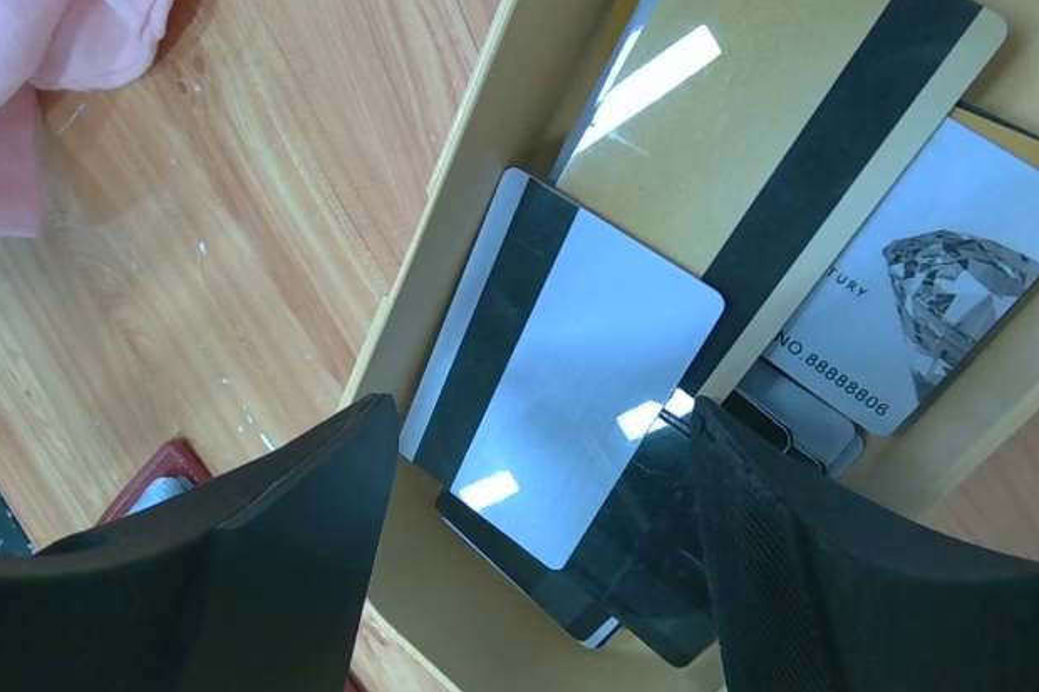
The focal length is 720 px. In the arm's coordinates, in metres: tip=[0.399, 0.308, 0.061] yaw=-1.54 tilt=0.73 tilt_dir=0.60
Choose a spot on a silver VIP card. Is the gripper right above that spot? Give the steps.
Silver VIP card: pixel (972, 225)
Where the gripper would land: (566, 386)
Error right in the picture ~ 0.075 m
Error up in the picture ~ 0.041 m
Picture right, in the arm's axes = (cos(yaw), sin(yaw)) = (cos(-1.54), sin(-1.54)) = (0.031, -1.000)
Picture up, in the arm's axes = (-sin(yaw), cos(yaw)) = (1.000, 0.031)
Move = error right * picture right + error up * picture up = 0.075 * (0.031, -1.000) + 0.041 * (1.000, 0.031) = (0.043, -0.074) m
Target = tip + move = (0.399, 0.308) + (0.043, -0.074) = (0.442, 0.234) m
Distance to move = sqrt(0.043**2 + (-0.074)**2) = 0.086 m
Lined up (within 0.02 m)? 0.086 >= 0.02, so no
